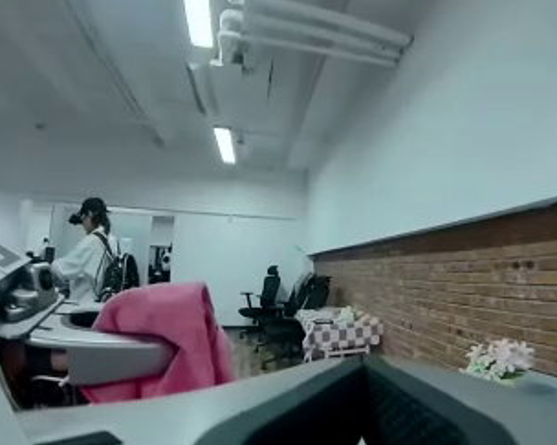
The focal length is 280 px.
**Question:** As seen in the photo, which lies farther from the camera: point column 235, row 152 or point column 350, row 292?
**Answer:** point column 235, row 152

**Question:** Is point column 141, row 260 less than 2.1 m away from where the picture was taken? Write 1 for yes and 0 for no.
**Answer:** 0

**Question:** Which is further into the scene, point column 279, row 96 or point column 275, row 13?
**Answer:** point column 279, row 96

**Question:** What's the z-distance of point column 429, row 238 from the camera?
**Answer:** 1.47 m

**Question:** what is distance of point column 361, row 292 to the camera
**Answer:** 2.53 m

**Question:** I want to know how far point column 361, row 292 is from point column 275, row 13.
**Answer:** 2.42 m

